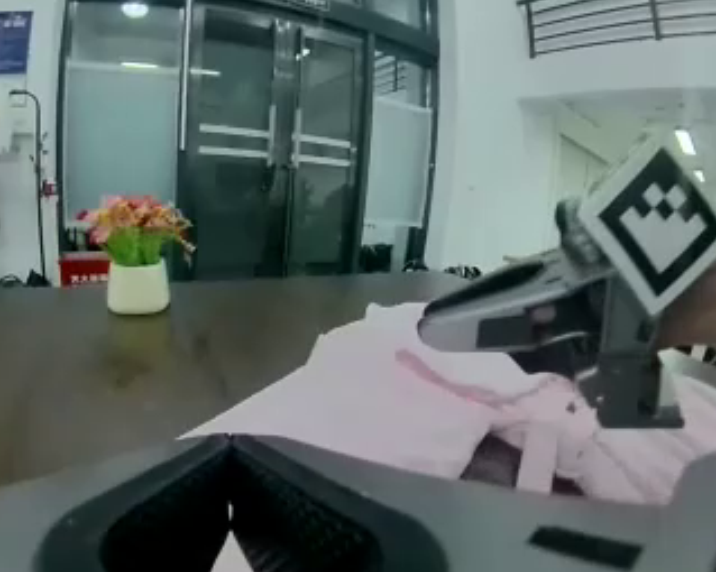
[INFO] farther from lens, the surface at (250,5) or the surface at (490,95): surface at (490,95)
[INFO] distance between the surface at (490,420) and the surface at (250,5) (meters): 3.1
[INFO] distance camera to the surface at (147,171) (meters): 2.1
